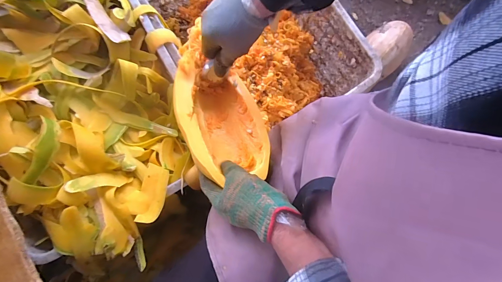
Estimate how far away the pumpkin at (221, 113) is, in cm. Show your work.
Endpoints: (195, 21), (264, 179)
True size ~ 25.9 cm
Apparent size = sqrt((264 - 195)**2 + (179 - 21)**2) = 172 px
Focal length ~ 270 px
Depth = focal length * true size / apparent size = 270 * 25.9 / 172 = 40.7 cm
